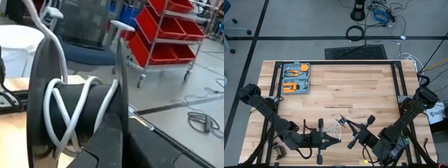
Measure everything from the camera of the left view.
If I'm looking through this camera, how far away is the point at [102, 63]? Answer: ~228.4 cm
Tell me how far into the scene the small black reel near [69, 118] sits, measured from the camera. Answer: ~12.3 cm
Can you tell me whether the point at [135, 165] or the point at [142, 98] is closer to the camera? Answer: the point at [135, 165]
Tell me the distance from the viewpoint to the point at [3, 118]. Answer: ~61.3 cm
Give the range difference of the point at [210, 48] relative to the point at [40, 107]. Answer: ~593.1 cm
